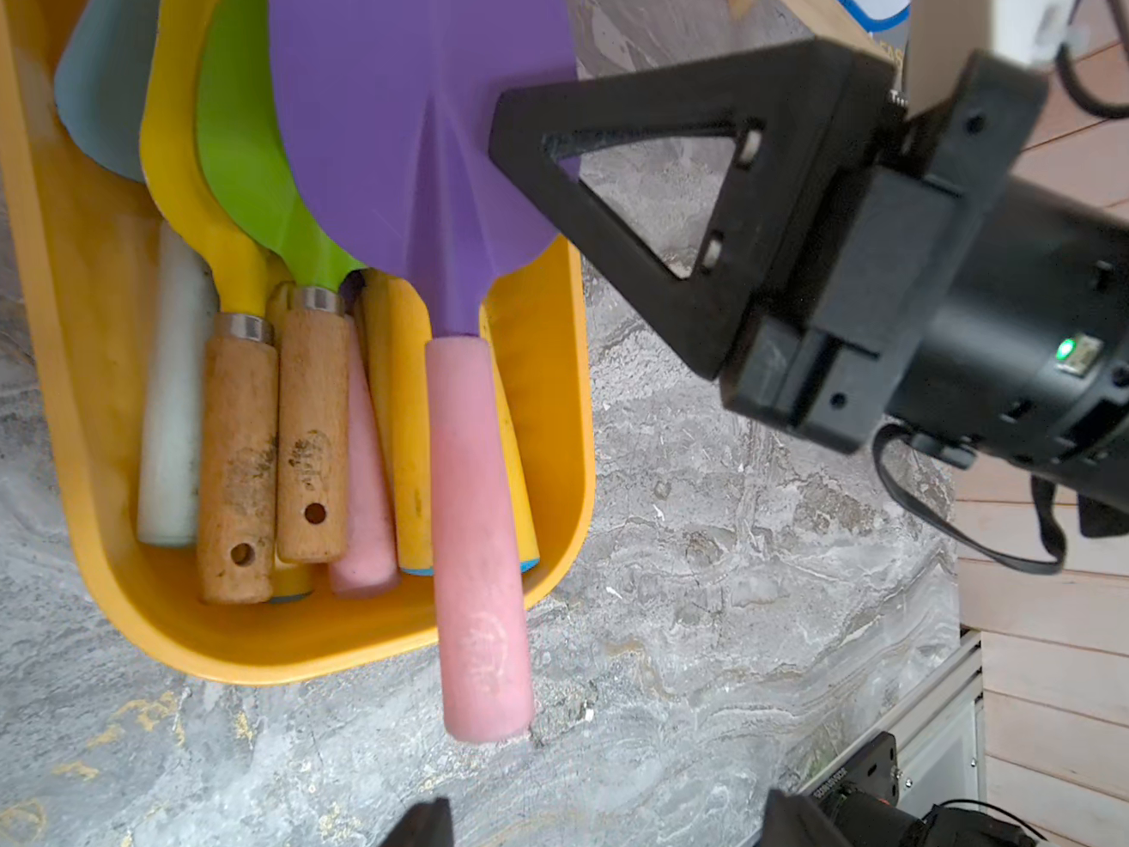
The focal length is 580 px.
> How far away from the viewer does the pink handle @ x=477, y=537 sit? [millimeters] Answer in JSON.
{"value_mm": 148}
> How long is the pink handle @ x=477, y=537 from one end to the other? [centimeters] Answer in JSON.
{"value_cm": 9.9}
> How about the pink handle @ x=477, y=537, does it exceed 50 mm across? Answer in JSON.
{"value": false}
